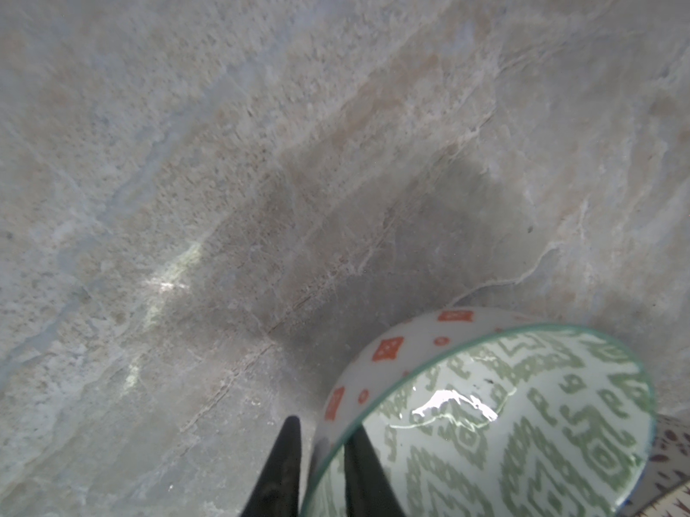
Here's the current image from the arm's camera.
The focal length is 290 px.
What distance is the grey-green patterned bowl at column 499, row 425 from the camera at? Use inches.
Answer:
approx. 4.9 inches
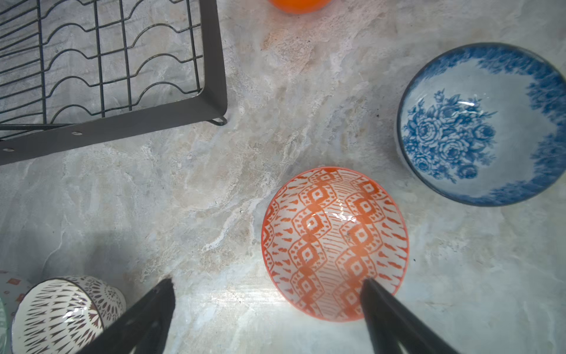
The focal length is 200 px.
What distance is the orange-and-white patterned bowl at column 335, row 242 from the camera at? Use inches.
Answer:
approx. 8.1 inches
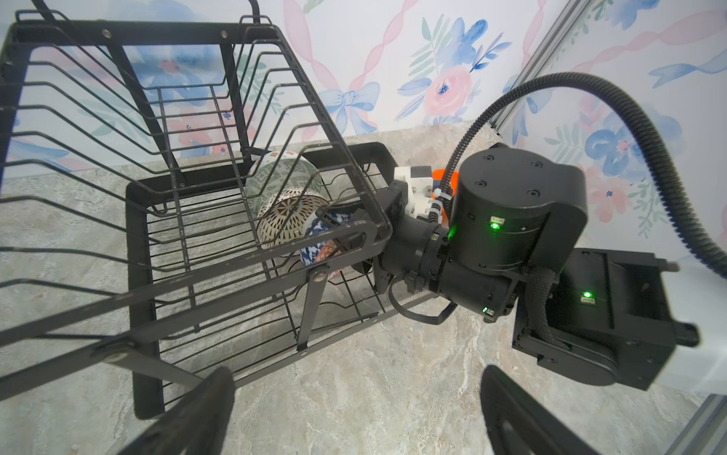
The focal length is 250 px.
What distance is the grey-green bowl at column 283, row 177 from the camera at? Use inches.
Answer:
approx. 13.7 inches
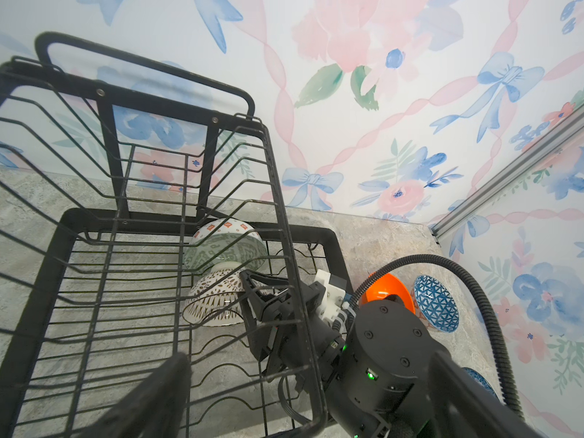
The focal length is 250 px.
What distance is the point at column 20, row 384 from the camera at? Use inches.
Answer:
approx. 9.8 inches
